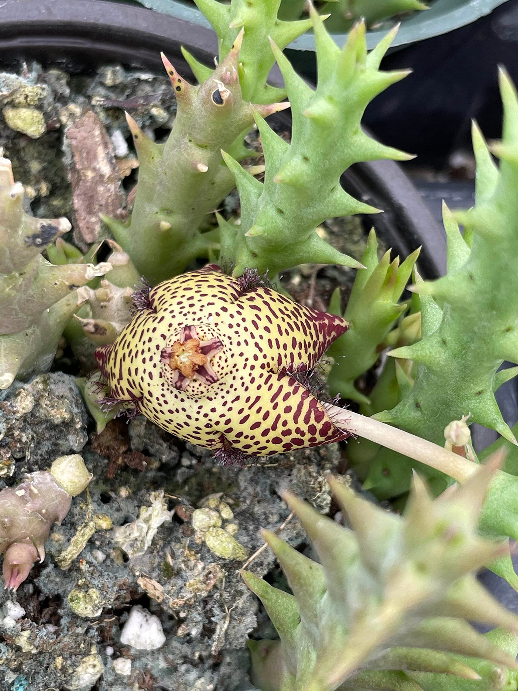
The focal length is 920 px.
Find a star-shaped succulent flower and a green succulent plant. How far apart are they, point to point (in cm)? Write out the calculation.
Star-shaped succulent flower: at (224, 364), depth: about 13.8 cm
Green succulent plant: at (309, 158), depth: about 13.9 cm
Offset in the image plane: about 3.4 cm
Depth offset = 13.9 - 13.8 = 0.1 cm
Straight-line distance = sqrt(offset in the image plane^2 + depth offset^2) = sqrt(3.4^2 + 0.1^2) = 3.4 cm
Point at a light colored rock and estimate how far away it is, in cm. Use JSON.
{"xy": [142, 630], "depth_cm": 16.8}
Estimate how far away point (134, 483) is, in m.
0.18
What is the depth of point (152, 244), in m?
0.17
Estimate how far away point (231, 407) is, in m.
0.14
